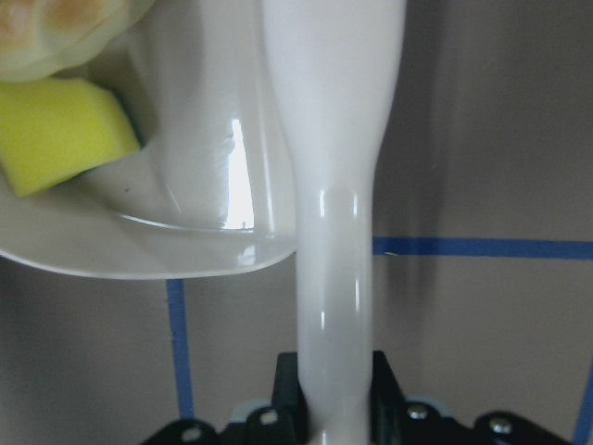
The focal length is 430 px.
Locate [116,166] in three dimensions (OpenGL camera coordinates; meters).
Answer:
(-0.094, 0.030, -0.223)

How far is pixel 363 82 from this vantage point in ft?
0.393

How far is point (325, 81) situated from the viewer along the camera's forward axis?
11.9 cm

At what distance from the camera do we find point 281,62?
0.123 m

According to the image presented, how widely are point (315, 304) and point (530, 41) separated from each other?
158 millimetres

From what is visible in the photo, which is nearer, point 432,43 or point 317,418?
point 317,418

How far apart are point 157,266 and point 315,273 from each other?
0.332ft

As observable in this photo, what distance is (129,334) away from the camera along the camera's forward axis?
10.28 inches

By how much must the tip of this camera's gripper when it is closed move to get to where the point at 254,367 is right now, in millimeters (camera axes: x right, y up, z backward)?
(-38, -29, -99)

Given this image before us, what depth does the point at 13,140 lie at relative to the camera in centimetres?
19.7

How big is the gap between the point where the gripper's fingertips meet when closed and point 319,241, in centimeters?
6.3

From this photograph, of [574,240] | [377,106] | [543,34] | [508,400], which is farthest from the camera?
[508,400]

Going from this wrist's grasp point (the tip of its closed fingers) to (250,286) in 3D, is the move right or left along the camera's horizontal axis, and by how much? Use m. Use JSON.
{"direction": "left", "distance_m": 0.039}

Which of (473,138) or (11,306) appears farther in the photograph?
(11,306)

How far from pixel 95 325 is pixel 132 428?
0.078 metres

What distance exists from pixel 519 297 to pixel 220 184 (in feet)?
0.556

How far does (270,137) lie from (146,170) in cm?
6.7

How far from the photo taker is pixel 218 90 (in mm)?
208

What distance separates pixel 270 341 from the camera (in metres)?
0.253

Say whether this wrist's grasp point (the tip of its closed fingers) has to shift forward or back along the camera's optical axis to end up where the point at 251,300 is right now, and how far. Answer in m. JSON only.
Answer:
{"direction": "forward", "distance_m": 0.085}

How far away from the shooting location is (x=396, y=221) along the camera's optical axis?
0.733 ft

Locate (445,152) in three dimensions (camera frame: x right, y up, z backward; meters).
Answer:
(0.072, 0.035, -0.210)

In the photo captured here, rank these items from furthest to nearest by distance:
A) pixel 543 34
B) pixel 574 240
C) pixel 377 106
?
pixel 574 240 → pixel 543 34 → pixel 377 106

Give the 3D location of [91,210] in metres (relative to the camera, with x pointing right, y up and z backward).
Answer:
(-0.107, 0.007, -0.223)

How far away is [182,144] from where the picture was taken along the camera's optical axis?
0.714ft

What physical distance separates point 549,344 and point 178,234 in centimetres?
21.1
